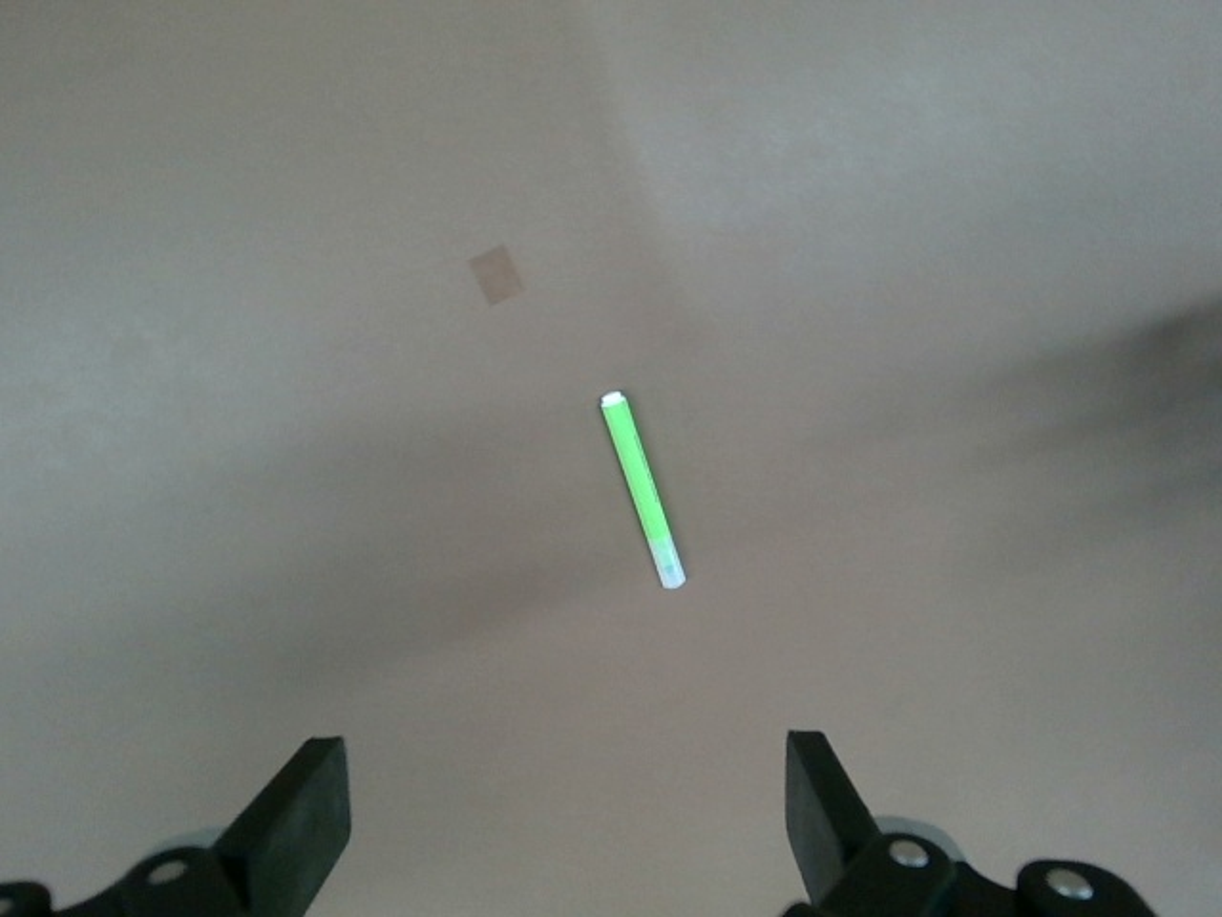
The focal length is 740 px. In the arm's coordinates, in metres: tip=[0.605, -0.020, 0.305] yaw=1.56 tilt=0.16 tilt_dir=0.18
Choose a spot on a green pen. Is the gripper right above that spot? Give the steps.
Green pen: pixel (617, 415)
Spot straight below the gripper: (585, 446)
Gap right in the picture ≈ 0.020 m
Gap up in the picture ≈ 0.020 m
Picture right, in the arm's axes = (cos(yaw), sin(yaw)) = (cos(1.56), sin(1.56)) = (0.011, 1.000)
Picture up, in the arm's axes = (-sin(yaw), cos(yaw)) = (-1.000, 0.011)
Move = gap right × picture right + gap up × picture up = 0.020 × (0.011, 1.000) + 0.020 × (-1.000, 0.011) = (-0.020, 0.020) m
New position = tip + move = (0.605, -0.020) + (-0.020, 0.020) = (0.585, 0.000) m
Distance to move = √((-0.020)² + 0.020²) = 0.028 m
Lined up (within 0.02 m)? 0.028 ≥ 0.02, so no
